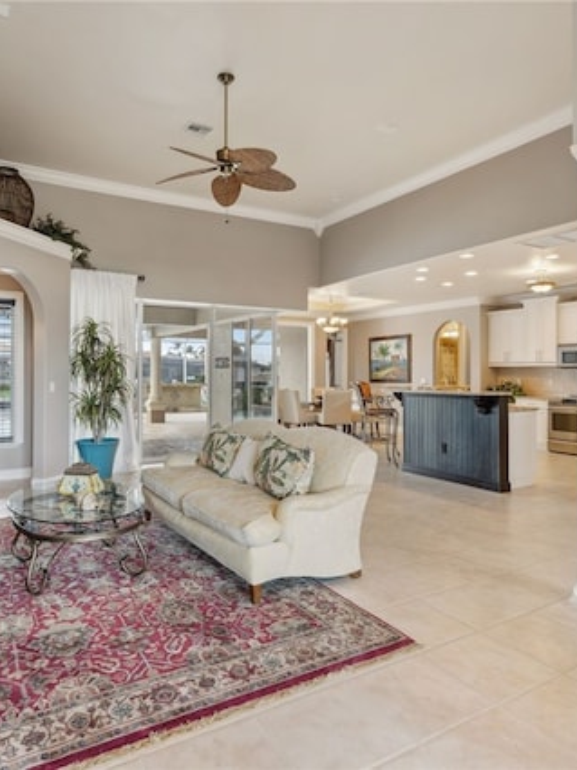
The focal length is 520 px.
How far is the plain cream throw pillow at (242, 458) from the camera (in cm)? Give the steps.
Edges: (250, 436), (238, 481)
Actual span ≈ 35.9 cm
Span in the image = √((250 − 238)² + (481 − 436)²) = 47 px
Depth = focal length × actual span ÷ span in the image = 520 × 35.9 ÷ 47 = 397.2 cm
